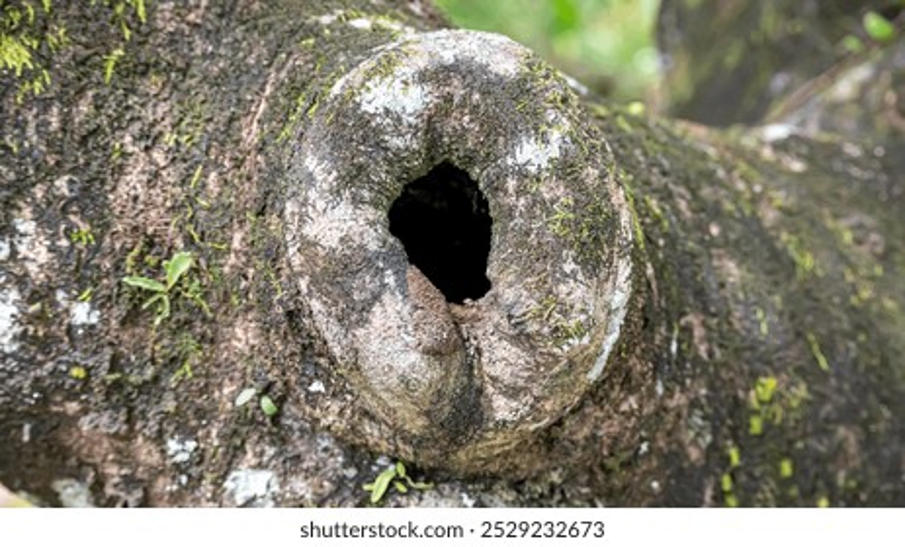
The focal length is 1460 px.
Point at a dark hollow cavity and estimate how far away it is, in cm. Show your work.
Location: (446, 231)
Endpoints: (427, 174), (468, 297)
Size in pixels = sqrt((468 - 427)**2 + (297 - 174)**2) = 130 px
Physical size ~ 4.3 cm
Distance from the camera = focal length * physical size / size in pixels = 1460 * 4.3 / 130 = 48.3 cm
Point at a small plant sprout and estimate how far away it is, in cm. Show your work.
Location: (159, 288)
Endpoints: (145, 307), (186, 252)
Size in pixels = sqrt((186 - 145)**2 + (307 - 252)**2) = 69 px
Physical size ~ 2.1 cm
Distance from the camera = focal length * physical size / size in pixels = 1460 * 2.1 / 69 = 44.4 cm
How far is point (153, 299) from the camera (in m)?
0.454
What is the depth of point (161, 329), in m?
0.457
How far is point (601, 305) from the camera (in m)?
0.431
